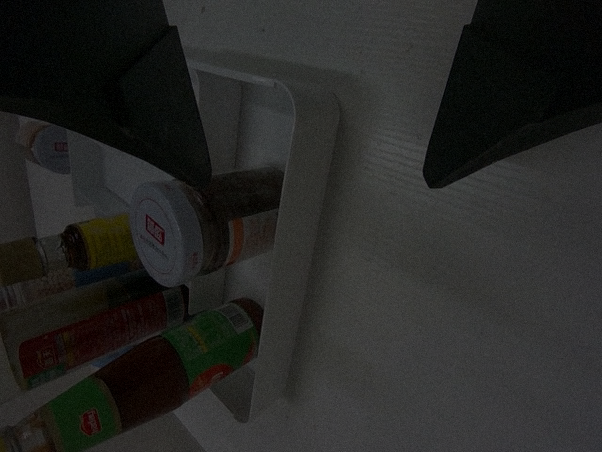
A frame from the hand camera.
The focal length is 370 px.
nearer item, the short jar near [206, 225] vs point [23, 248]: The short jar near [206, 225].
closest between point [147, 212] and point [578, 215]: Point [578, 215].
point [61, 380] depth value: 54.8cm.
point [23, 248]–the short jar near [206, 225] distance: 14.5cm.
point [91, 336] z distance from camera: 28.1cm.
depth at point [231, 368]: 28.3cm.
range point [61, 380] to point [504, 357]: 61.8cm.
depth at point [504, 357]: 19.2cm.
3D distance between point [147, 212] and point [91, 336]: 14.1cm.
